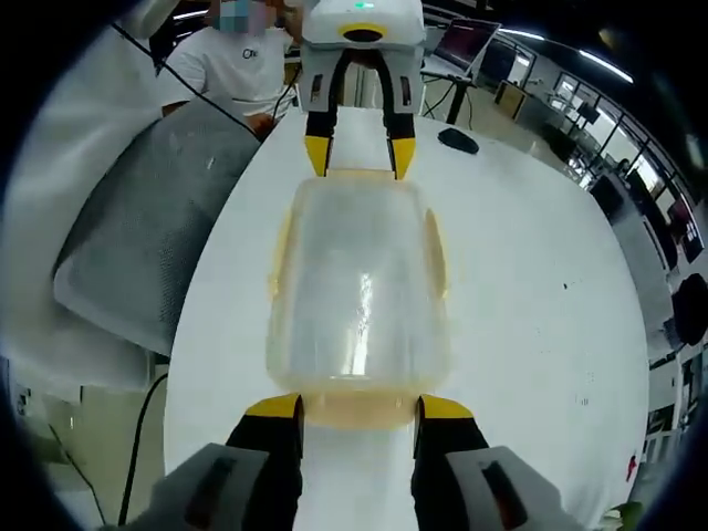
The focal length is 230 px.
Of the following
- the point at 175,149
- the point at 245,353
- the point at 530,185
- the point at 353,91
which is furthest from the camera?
the point at 353,91

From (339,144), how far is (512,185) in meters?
0.390

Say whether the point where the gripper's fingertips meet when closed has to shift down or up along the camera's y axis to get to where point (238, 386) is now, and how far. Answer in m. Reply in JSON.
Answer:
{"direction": "down", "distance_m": 0.053}

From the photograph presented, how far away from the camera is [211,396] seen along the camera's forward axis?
0.637 ft

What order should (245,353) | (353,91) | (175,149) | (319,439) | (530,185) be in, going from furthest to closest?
(353,91)
(530,185)
(175,149)
(245,353)
(319,439)

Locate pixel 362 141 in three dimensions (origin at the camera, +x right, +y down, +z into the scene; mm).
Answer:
(14, -287, 412)

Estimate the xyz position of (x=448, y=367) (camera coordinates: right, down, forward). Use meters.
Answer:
(0.101, 0.093, 0.228)

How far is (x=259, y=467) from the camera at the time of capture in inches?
1.84

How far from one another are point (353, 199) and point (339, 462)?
10.17 inches

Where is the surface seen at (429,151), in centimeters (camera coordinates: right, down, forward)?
(15.7, -27.7, 41.9)

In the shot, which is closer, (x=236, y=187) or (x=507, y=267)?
(x=507, y=267)

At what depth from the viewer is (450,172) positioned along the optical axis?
15.31 inches

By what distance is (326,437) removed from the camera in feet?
0.623

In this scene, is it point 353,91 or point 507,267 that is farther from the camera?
point 353,91

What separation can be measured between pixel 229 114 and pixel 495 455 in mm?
543

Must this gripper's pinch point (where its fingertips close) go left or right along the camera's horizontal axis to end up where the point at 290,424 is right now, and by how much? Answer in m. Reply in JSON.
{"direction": "left", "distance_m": 0.036}

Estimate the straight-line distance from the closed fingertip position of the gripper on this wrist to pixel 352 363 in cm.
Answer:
4.3

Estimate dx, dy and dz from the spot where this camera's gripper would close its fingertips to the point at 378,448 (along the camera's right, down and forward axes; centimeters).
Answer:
(1.2, 10.9, 6.0)

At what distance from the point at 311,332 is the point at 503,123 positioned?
418.3cm

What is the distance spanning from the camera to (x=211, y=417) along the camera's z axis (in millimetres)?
183

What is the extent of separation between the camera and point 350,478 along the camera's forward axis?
170 millimetres

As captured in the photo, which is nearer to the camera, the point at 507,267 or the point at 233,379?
the point at 233,379

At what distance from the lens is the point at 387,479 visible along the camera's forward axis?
17.1cm

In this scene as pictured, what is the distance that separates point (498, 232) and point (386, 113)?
0.279 meters

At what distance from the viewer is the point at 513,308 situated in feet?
0.879

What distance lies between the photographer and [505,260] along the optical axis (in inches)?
11.93

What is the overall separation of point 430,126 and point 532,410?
638mm
